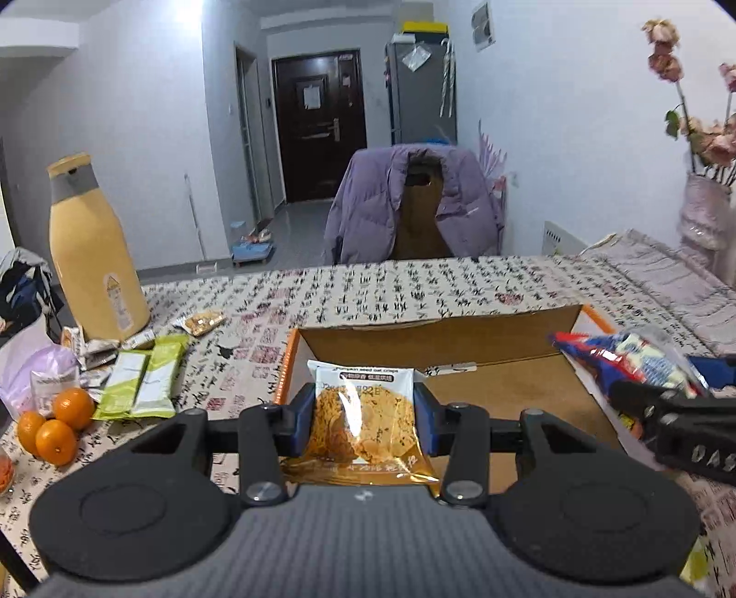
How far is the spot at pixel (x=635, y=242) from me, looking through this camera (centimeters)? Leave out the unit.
65.6
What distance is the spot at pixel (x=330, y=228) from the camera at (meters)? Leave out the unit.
1.200
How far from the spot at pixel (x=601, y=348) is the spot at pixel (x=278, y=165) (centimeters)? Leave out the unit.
473.1
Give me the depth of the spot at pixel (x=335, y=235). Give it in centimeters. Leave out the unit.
119.2
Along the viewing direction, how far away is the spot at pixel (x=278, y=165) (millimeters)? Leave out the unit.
4280
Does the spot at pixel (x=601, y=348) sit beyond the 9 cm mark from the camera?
Yep
